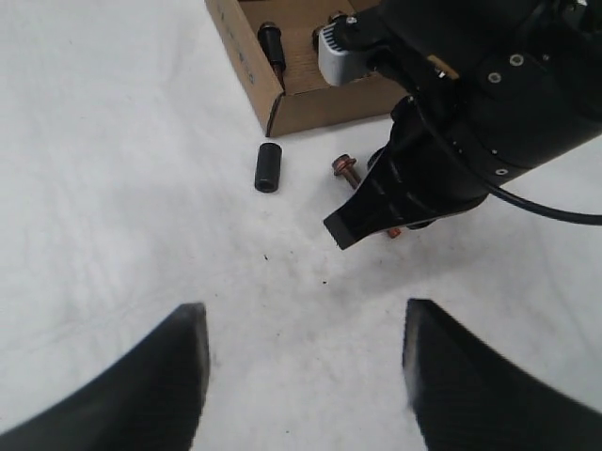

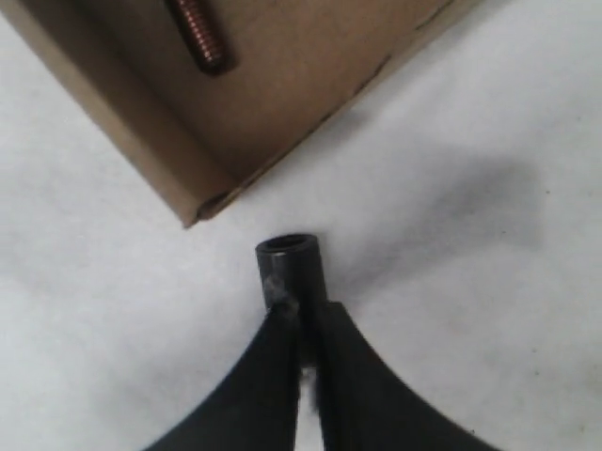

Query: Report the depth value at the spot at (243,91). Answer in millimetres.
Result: 137 millimeters.
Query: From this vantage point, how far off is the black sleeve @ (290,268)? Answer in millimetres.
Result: 124 millimeters.
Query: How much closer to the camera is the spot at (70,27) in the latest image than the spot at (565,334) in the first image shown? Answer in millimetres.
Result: 226 millimeters.
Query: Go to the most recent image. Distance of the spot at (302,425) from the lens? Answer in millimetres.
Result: 146 millimeters.
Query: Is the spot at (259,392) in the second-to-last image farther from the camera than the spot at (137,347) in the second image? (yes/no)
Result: Yes.
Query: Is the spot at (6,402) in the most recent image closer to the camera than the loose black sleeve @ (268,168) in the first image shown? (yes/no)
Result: Yes.
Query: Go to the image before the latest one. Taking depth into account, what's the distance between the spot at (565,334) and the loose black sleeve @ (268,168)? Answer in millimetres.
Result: 250 millimeters.
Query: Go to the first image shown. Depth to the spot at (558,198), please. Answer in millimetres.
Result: 408 millimeters.
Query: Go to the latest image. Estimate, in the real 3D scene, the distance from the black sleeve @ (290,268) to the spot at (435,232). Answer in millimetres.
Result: 49 millimeters.
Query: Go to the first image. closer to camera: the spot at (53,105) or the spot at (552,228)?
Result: The spot at (53,105).
